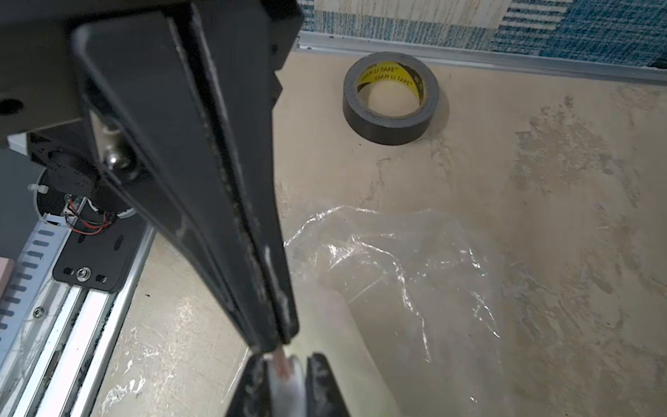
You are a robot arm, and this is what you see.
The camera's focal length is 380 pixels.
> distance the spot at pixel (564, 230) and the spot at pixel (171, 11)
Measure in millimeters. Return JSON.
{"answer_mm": 421}
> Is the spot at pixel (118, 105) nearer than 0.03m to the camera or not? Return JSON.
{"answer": false}
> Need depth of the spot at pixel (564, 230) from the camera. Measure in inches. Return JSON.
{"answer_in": 16.1}
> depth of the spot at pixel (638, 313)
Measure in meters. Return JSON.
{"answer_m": 0.381}
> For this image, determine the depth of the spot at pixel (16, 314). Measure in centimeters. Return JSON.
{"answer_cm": 34.2}
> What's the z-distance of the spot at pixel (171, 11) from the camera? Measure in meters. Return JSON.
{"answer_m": 0.084}
